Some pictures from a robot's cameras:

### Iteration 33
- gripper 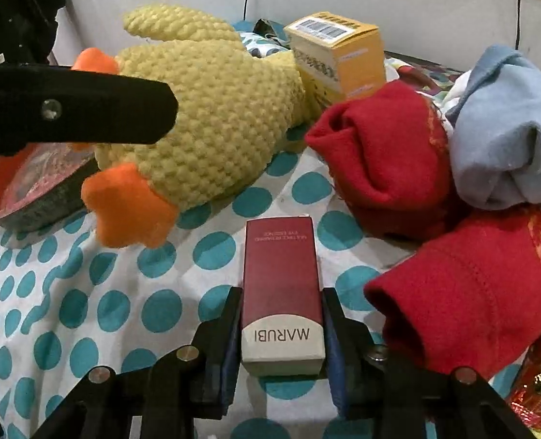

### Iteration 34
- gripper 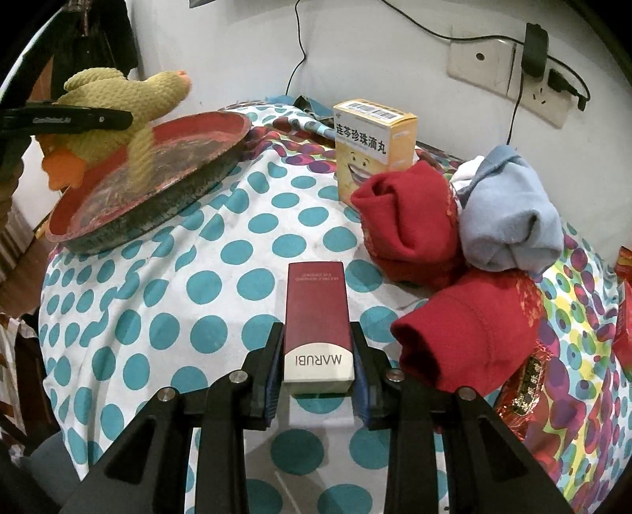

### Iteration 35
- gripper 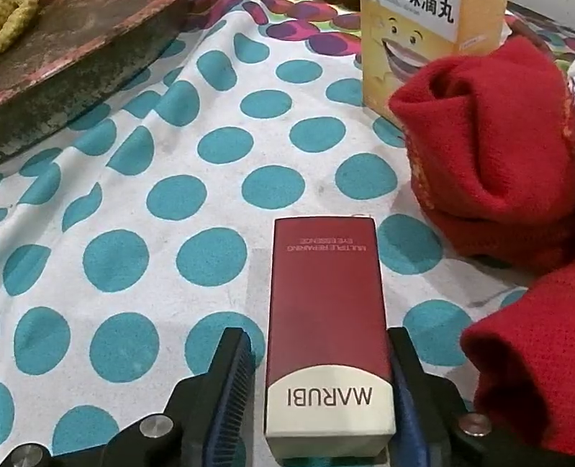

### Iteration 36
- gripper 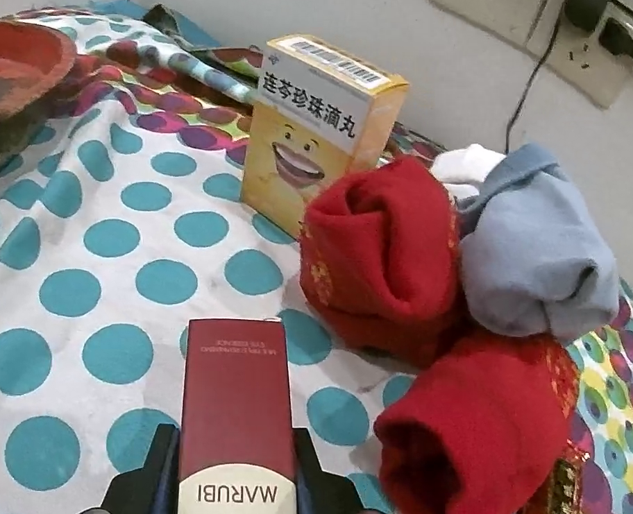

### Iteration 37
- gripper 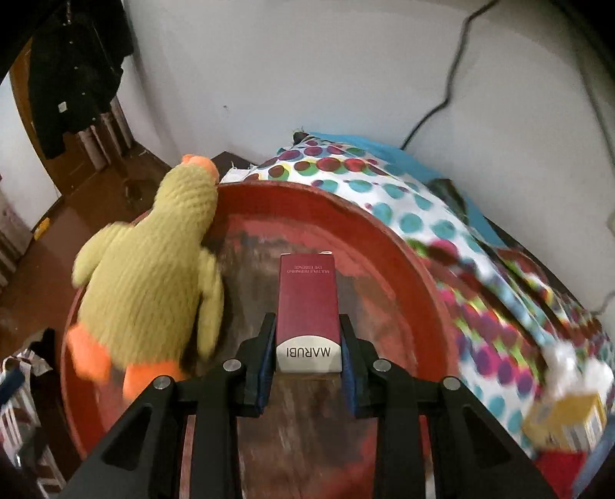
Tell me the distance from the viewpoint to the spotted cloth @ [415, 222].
Around 8.2 inches
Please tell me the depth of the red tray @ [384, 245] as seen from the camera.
Around 6.9 inches
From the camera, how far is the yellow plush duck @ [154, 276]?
Around 5.2 inches
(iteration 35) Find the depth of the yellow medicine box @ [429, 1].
Around 5.2 inches
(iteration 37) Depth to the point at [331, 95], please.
Around 11.3 inches
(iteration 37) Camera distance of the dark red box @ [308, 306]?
Around 4.2 inches
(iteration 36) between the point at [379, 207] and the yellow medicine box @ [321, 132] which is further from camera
The yellow medicine box @ [321, 132]
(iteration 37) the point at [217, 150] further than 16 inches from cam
Yes
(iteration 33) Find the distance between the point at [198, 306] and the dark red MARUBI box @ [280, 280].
Around 2.2 inches
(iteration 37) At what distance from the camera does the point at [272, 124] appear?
Around 16.4 inches
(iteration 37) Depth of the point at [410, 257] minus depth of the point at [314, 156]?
Around -3.8 inches
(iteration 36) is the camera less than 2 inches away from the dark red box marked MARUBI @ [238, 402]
No
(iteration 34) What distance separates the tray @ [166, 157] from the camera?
Around 11.9 inches
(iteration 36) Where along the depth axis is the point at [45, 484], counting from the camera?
Around 3.6 inches
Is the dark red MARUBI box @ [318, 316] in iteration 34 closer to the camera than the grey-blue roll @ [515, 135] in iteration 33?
No
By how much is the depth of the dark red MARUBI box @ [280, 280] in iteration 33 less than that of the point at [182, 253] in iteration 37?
1.8 inches
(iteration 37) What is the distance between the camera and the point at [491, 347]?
Around 6.0 inches
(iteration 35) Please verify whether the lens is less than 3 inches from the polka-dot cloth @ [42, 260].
No
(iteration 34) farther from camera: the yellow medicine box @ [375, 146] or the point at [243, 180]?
The point at [243, 180]
